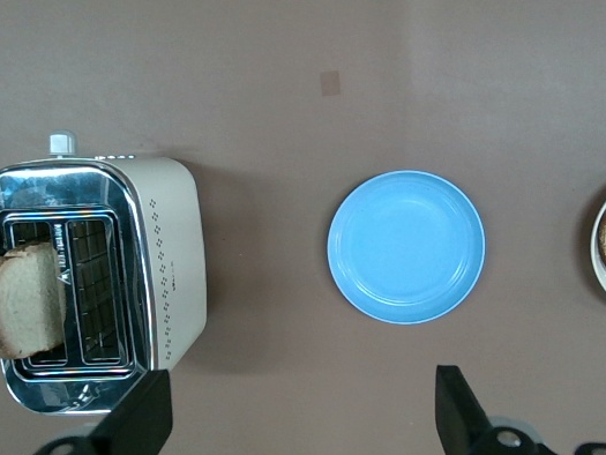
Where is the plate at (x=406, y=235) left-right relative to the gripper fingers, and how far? 10.2 cm to the right.
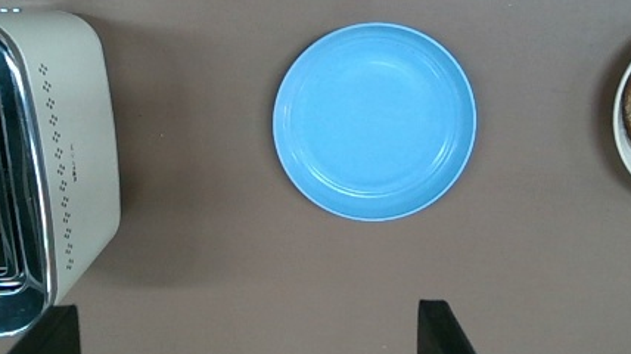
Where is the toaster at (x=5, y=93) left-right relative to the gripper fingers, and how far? 19.1 cm to the left.
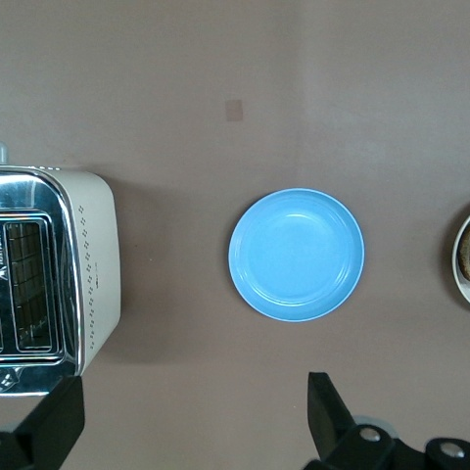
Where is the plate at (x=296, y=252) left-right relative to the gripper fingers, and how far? 12.0 cm to the right.
